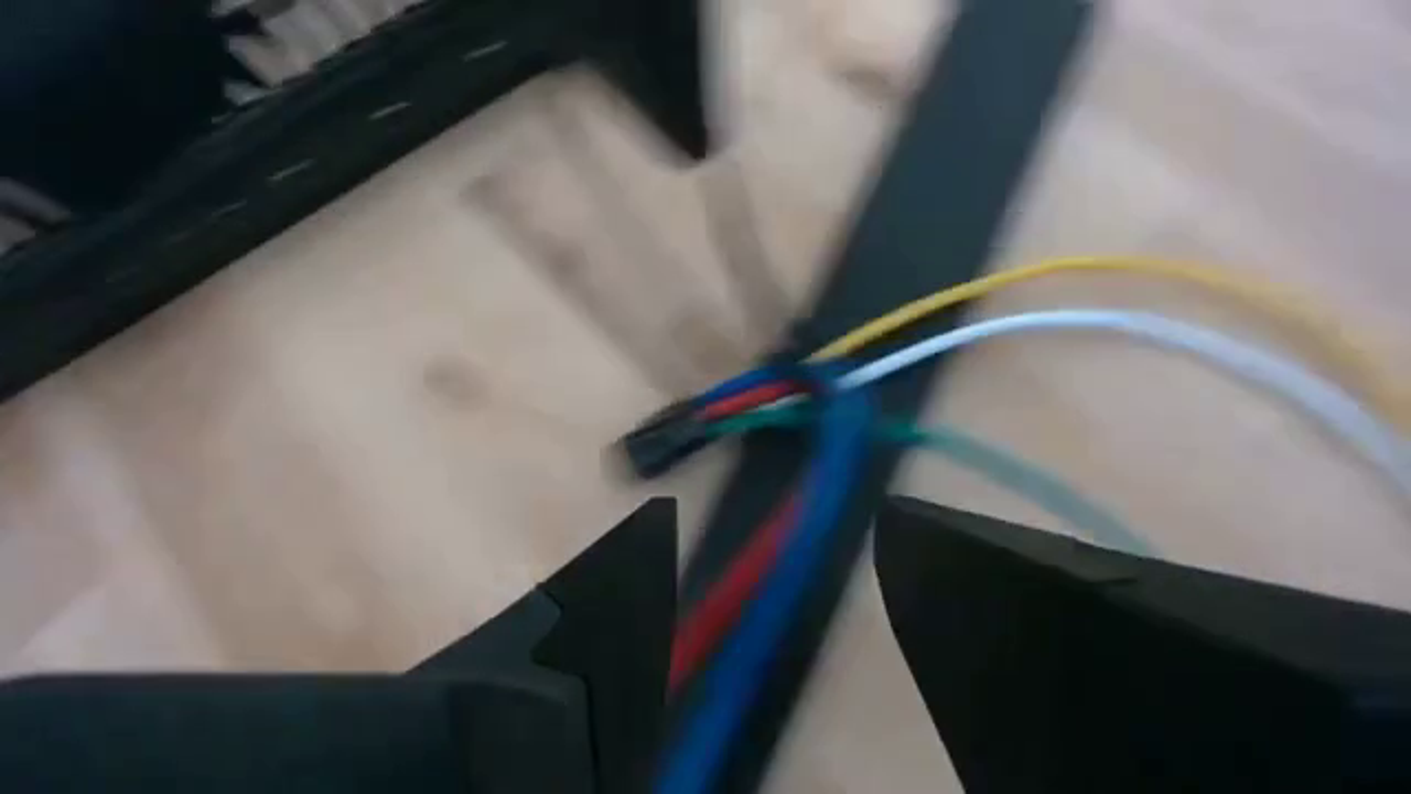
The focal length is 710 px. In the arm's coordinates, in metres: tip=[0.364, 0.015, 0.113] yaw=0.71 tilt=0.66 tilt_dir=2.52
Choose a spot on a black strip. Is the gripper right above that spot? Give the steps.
Black strip: at (933, 210)
Where the gripper would land: (809, 563)
Gap right in the picture ≈ 0.046 m
Gap up in the picture ≈ 0.118 m
Picture right, in the arm's axes = (cos(yaw), sin(yaw)) = (cos(0.71), sin(0.71)) = (0.758, 0.652)
Picture up, in the arm's axes = (-sin(yaw), cos(yaw)) = (-0.652, 0.758)
Move = gap right × picture right + gap up × picture up = 0.046 × (0.758, 0.652) + 0.118 × (-0.652, 0.758) = (-0.042, 0.119) m
Target = tip + move = (0.364, 0.015) + (-0.042, 0.119) = (0.322, 0.134) m
Distance to move = √((-0.042)² + 0.119²) = 0.126 m
Lined up (within 0.02 m)? 0.126 ≥ 0.02, so no
